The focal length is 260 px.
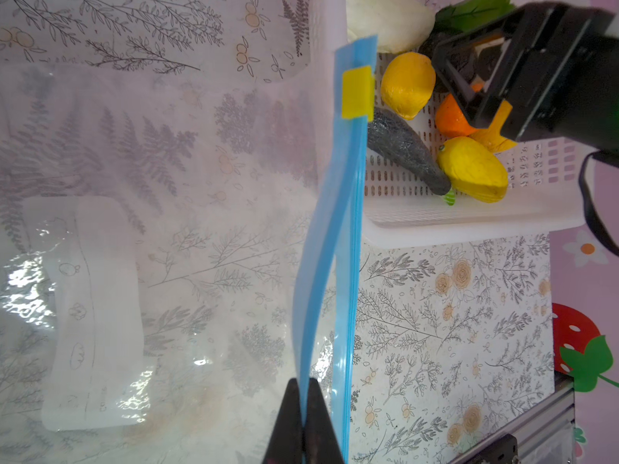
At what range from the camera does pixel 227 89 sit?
0.238 m

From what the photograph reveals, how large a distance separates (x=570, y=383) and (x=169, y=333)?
2.358ft

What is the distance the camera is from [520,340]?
0.434 m

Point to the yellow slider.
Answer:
(358,93)

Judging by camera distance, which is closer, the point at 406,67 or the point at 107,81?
the point at 107,81

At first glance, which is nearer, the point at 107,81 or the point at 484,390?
the point at 107,81

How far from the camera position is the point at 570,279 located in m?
0.502

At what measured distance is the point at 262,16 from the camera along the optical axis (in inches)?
10.01

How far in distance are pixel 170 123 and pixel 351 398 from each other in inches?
12.42

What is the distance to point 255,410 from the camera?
0.240 metres

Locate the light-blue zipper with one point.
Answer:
(348, 240)

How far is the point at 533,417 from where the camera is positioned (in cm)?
44.6

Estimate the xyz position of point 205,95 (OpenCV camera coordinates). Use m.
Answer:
(-0.092, -0.111, 0.229)

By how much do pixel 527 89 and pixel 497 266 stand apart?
0.316m

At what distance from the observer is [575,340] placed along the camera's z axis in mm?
501

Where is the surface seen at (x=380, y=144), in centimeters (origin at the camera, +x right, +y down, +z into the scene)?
(7.5, -8.6, 28.0)

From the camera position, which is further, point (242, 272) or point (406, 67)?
point (406, 67)

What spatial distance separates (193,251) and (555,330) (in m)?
0.691

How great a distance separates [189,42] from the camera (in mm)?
225
